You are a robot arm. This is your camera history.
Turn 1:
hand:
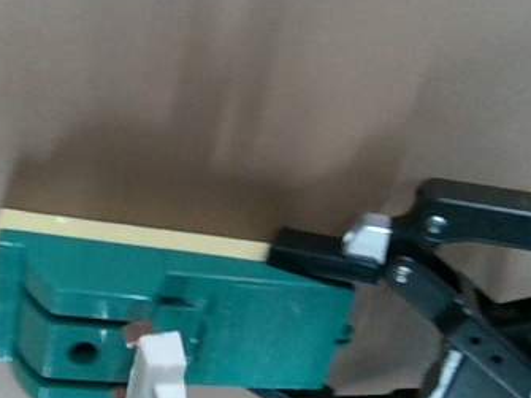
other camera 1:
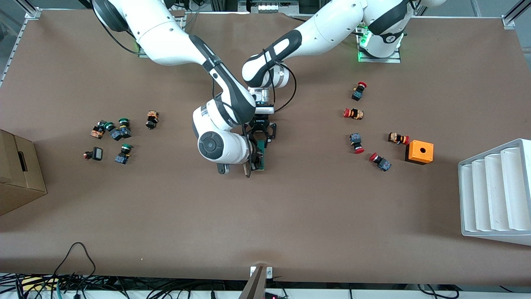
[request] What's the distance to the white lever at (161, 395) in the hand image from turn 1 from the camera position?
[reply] Around 14.5 cm.
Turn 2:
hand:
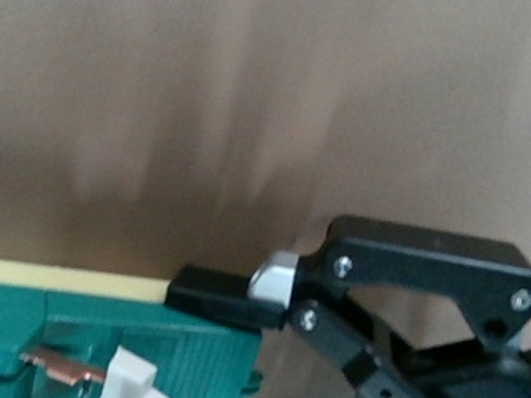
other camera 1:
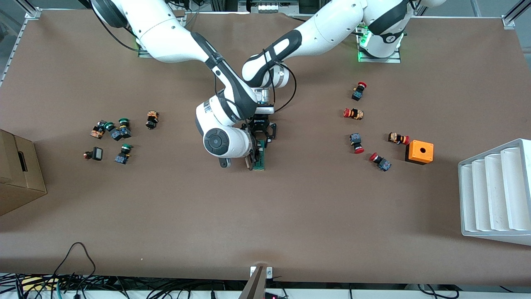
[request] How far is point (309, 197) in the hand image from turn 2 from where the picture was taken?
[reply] Somewhere near 20.6 cm.
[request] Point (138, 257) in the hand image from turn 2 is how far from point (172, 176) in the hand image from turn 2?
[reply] I get 2.9 cm.
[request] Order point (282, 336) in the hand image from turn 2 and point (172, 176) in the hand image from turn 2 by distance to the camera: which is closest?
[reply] Closer: point (172, 176) in the hand image from turn 2
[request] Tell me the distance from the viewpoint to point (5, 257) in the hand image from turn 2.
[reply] I'd say 17.9 cm.
